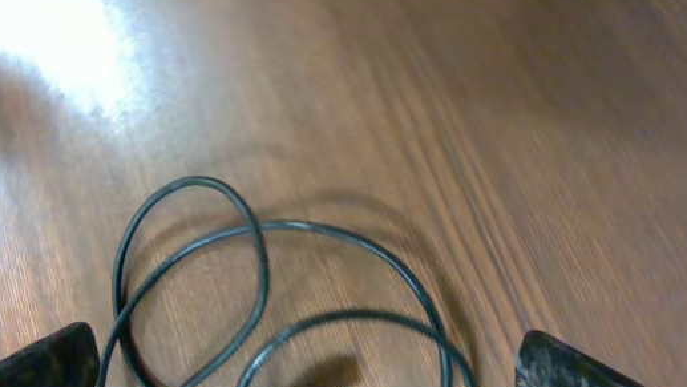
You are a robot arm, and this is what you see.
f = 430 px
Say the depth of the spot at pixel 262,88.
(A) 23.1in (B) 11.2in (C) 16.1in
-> B
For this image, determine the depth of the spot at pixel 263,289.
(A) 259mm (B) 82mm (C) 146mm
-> A
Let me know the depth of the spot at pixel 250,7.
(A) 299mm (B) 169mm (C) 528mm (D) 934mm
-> A
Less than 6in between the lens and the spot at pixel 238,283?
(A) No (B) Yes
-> A
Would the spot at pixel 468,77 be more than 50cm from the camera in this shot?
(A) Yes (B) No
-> B
